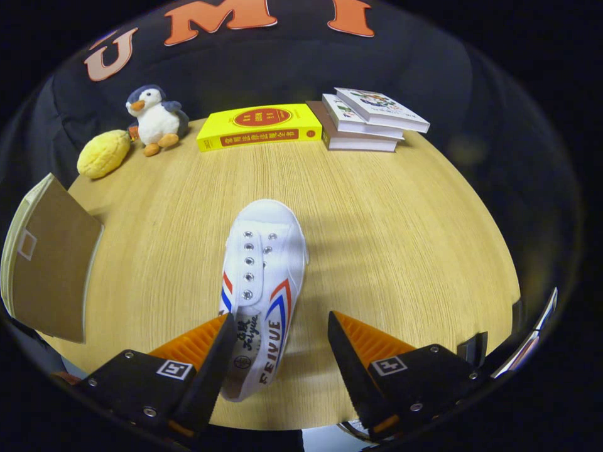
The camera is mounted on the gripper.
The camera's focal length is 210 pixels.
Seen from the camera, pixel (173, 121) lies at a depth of 14.3 inches.
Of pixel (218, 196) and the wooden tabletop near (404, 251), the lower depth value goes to the wooden tabletop near (404, 251).
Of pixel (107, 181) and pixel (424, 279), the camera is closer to pixel (424, 279).
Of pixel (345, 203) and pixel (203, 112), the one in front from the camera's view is pixel (345, 203).
